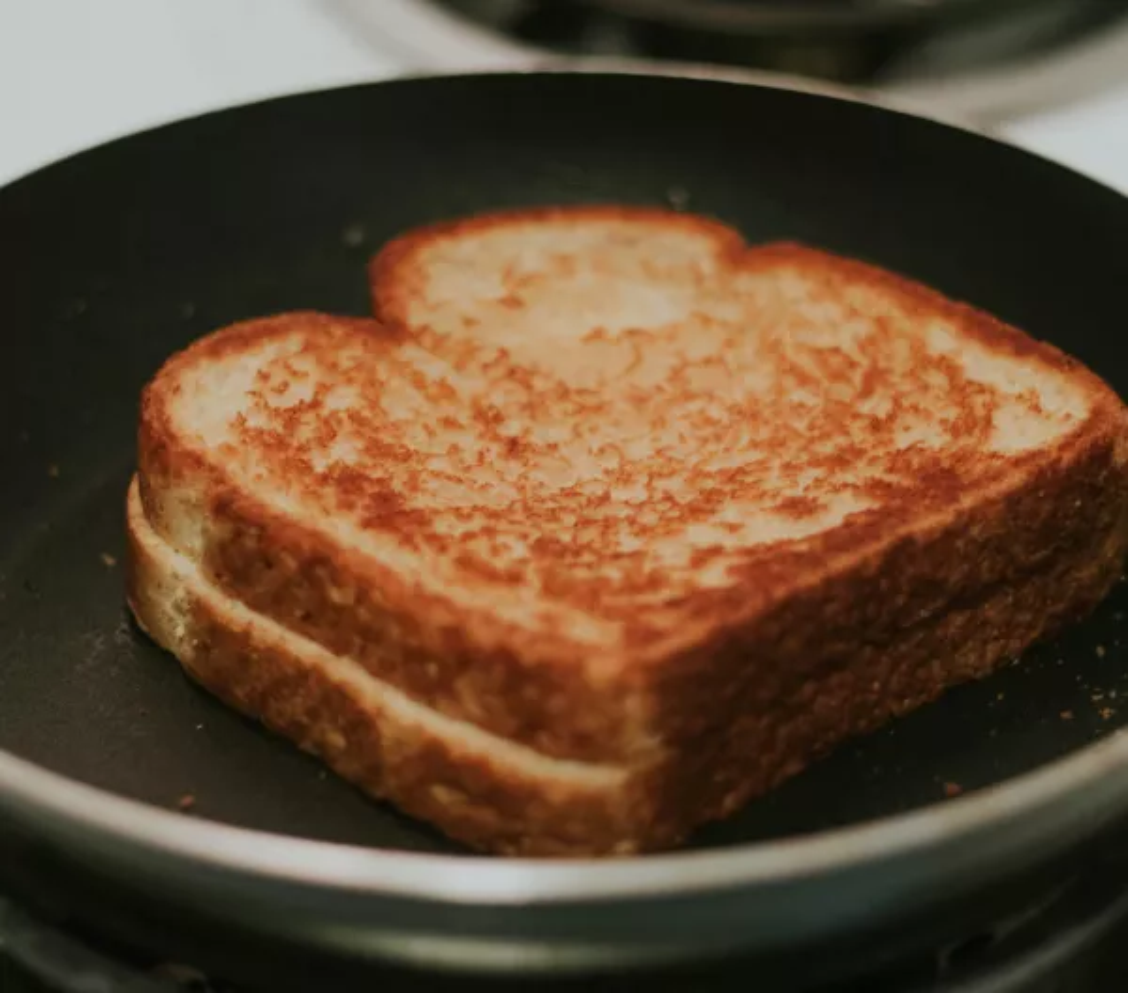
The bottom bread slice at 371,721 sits 0.357 meters from the camera.
